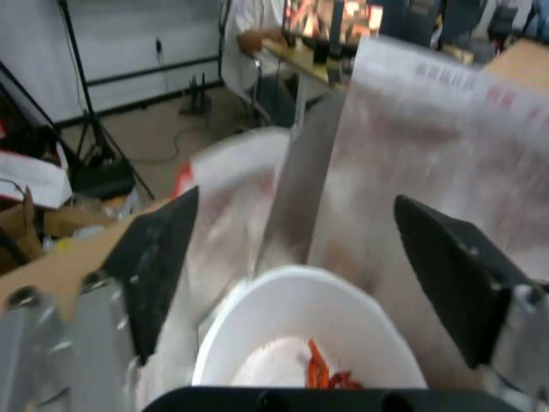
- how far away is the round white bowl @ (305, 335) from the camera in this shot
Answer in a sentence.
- In camera coordinates, the round white bowl @ (305, 335) has a depth of 371 mm.
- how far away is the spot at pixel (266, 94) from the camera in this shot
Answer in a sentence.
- In camera coordinates, the spot at pixel (266, 94) has a depth of 1817 mm.
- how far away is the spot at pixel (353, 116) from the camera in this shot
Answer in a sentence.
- In camera coordinates, the spot at pixel (353, 116) has a depth of 290 mm.
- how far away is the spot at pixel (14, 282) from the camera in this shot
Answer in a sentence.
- In camera coordinates, the spot at pixel (14, 282) has a depth of 459 mm.
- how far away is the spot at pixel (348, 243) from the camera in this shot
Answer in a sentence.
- In camera coordinates, the spot at pixel (348, 243) has a depth of 347 mm.
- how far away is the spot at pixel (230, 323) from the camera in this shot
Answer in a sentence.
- In camera coordinates, the spot at pixel (230, 323) has a depth of 307 mm.
